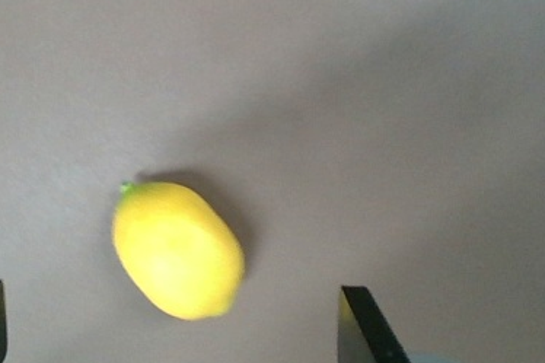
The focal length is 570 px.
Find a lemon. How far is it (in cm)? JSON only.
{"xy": [179, 252], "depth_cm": 31.0}
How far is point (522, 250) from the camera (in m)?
0.356
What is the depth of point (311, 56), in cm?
36.0
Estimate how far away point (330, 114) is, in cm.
36.0
